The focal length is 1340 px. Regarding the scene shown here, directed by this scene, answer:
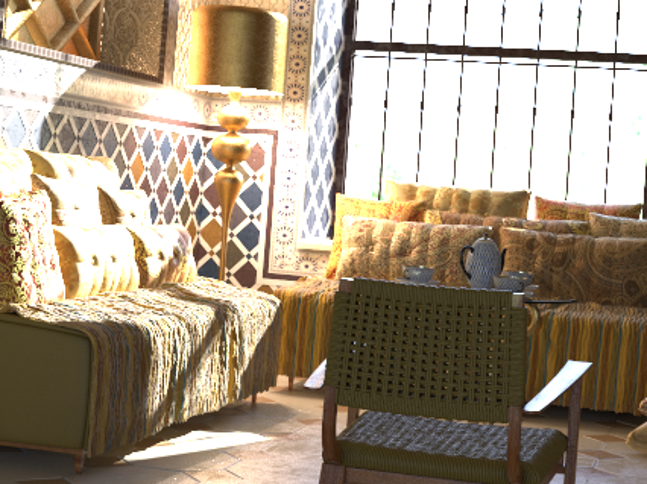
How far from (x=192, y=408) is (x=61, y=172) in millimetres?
1730

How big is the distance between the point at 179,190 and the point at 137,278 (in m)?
2.71

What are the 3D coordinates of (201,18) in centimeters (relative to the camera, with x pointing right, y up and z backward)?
(-92, 169, -1017)

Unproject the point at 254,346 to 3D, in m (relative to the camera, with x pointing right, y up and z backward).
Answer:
(-0.44, -0.67, -8.75)

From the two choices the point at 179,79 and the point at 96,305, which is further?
the point at 179,79

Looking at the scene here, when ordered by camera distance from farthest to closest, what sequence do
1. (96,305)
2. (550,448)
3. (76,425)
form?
(96,305) → (76,425) → (550,448)

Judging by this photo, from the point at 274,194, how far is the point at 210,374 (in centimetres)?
340

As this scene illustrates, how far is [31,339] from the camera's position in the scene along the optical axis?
6663 millimetres

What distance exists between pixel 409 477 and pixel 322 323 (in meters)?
5.22

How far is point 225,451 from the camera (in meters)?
7.51

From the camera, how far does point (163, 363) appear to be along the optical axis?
7.31 metres

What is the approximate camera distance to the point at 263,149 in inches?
441

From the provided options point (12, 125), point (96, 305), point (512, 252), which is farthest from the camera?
point (512, 252)

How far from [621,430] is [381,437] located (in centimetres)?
481

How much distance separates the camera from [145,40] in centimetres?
1014

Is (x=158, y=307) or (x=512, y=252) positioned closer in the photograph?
(x=158, y=307)

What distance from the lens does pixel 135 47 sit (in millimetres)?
10067

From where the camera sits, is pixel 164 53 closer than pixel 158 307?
No

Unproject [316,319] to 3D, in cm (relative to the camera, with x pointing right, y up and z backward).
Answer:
(-4, -55, -970)

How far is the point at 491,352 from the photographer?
422cm

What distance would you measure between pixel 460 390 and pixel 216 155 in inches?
250

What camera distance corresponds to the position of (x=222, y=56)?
1007cm

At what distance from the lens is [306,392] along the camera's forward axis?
32.2ft
